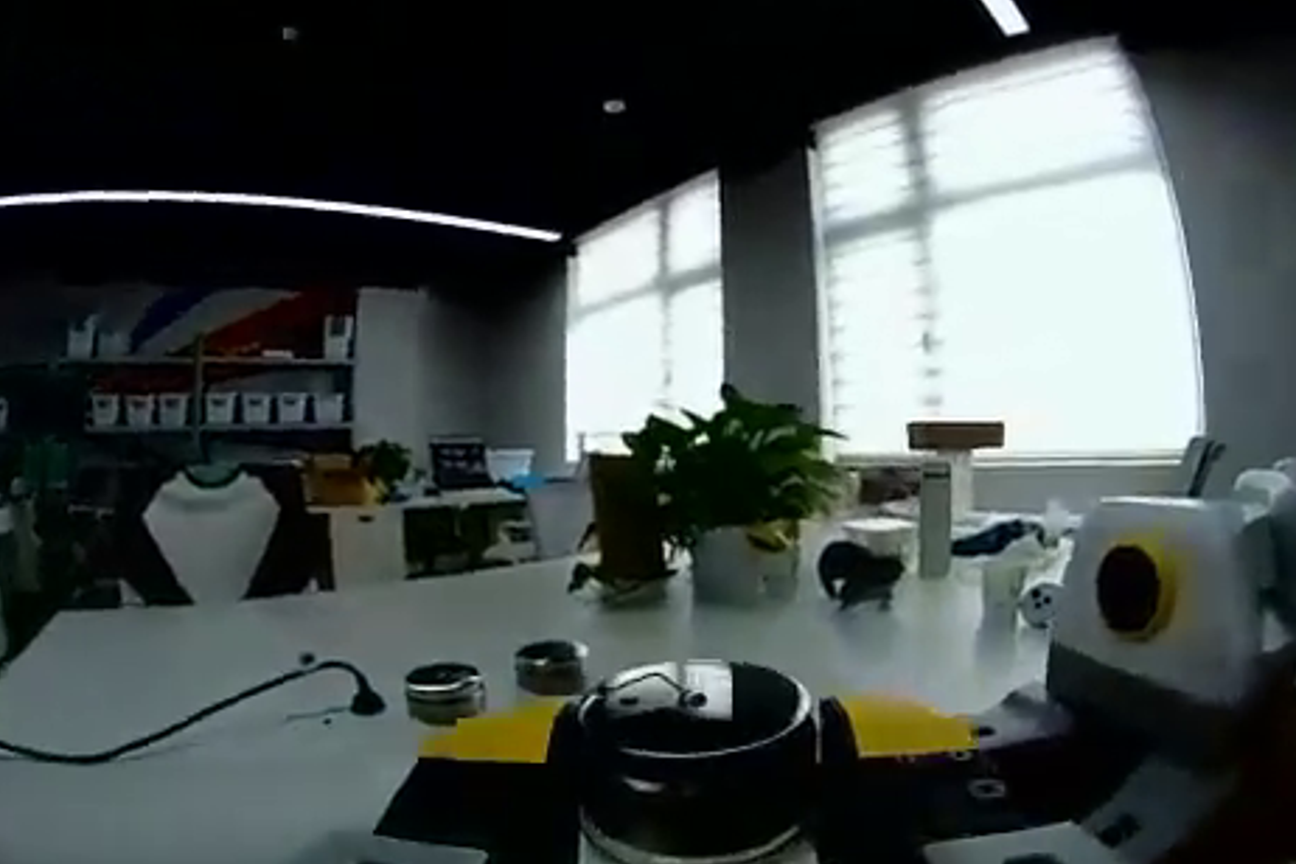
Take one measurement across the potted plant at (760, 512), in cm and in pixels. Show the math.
Actual span: about 33.1 cm
Edges: (718, 409), (791, 588)
Span in the image = sqrt((791 - 718)^2 + (588 - 409)^2) = 193 px
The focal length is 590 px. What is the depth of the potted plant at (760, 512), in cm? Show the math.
Depth = focal length * actual span / span in the image = 590 * 33.1 / 193 = 101.2 cm
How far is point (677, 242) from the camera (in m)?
3.532
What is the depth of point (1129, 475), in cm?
175.8
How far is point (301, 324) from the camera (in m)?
4.118
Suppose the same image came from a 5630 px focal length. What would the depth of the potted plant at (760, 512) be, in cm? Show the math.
Depth = focal length * actual span / span in the image = 5630 * 33.1 / 193 = 965.6 cm
